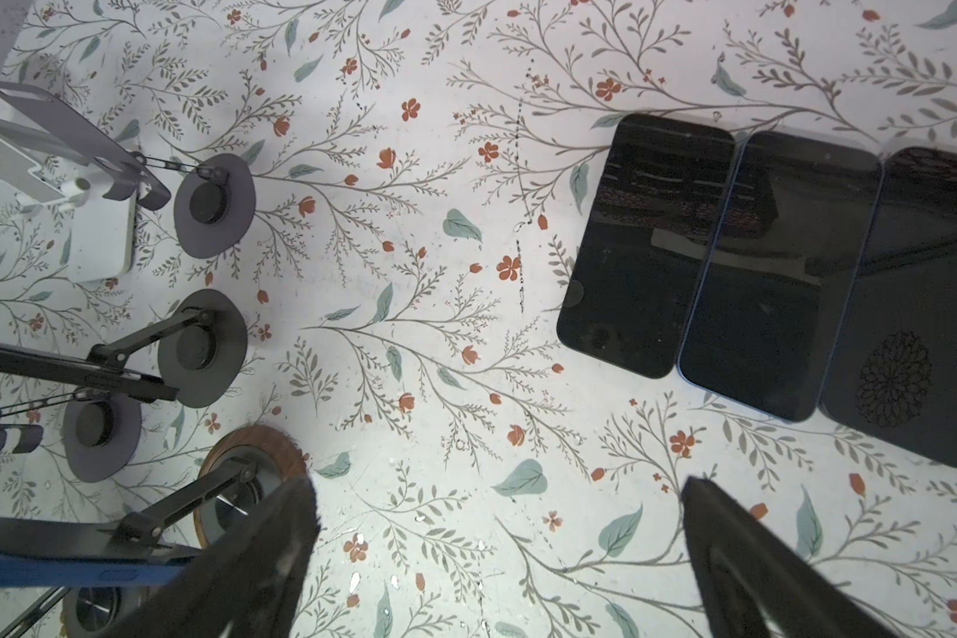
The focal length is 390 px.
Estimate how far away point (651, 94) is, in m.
0.265
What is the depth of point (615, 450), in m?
0.236
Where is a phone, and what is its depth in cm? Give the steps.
Position in the image: (665, 175)
Edges: (611, 363), (682, 121)
Apparent size = sqrt((682 - 611)^2 + (363 - 121)^2) = 252 px
Physical size ≈ 14.8 cm
Depth = focal length * physical size / apparent size = 390 * 14.8 / 252 = 22.9 cm
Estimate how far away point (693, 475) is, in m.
0.224
